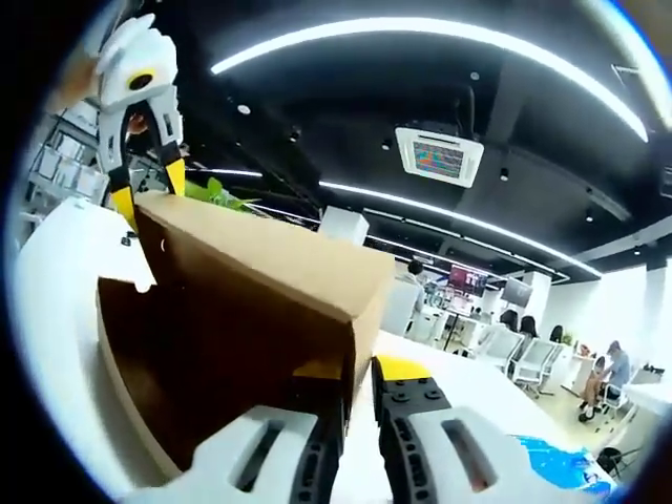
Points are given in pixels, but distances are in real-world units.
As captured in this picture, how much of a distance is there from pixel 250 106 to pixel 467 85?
2826mm

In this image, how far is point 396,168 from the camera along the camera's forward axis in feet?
9.870

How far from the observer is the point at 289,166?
4007 millimetres

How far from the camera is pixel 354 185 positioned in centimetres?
397.8

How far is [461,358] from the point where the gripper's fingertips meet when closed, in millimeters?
872

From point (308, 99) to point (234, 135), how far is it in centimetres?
203.5

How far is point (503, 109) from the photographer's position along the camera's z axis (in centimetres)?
130.6

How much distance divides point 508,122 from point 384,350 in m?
2.199

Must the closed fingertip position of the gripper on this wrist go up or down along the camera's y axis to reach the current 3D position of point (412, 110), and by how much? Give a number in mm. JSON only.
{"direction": "up", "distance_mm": 1548}

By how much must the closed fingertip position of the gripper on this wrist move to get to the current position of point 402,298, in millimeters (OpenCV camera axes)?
(231, 151, 912)

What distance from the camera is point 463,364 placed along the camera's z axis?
68.5cm

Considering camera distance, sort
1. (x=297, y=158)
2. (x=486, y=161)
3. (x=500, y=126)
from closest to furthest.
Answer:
(x=500, y=126), (x=486, y=161), (x=297, y=158)

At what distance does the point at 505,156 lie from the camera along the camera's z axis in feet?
6.037

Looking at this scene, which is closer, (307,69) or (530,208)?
(307,69)

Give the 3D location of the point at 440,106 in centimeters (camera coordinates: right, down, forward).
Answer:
(84.8, -144.4, 166.0)

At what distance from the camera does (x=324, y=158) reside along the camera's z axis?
3.369 meters

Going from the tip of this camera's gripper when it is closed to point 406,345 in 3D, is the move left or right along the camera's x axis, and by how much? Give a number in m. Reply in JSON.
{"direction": "right", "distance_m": 0.194}

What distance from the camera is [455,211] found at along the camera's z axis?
3.462 meters

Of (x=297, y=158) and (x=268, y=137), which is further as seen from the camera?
(x=297, y=158)

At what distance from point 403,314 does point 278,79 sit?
272.5cm

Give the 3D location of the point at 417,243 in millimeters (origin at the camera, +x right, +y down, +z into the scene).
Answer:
(1584, -318, 5262)

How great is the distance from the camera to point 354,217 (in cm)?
530.6

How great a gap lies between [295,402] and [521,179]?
299.7cm

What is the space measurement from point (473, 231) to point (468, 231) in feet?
0.354

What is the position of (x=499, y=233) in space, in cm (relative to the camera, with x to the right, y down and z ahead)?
(273.4, -41.9, 347.3)

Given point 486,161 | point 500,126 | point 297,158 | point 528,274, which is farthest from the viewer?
point 528,274

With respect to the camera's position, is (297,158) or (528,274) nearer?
(297,158)
